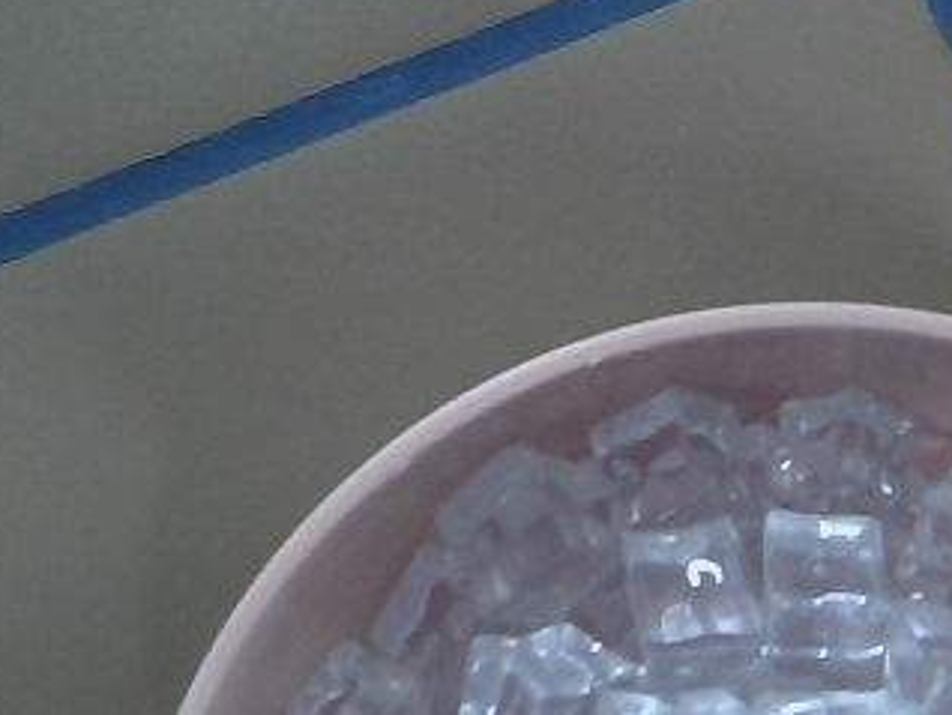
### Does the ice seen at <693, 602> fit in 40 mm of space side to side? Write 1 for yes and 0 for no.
1

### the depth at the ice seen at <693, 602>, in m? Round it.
0.24

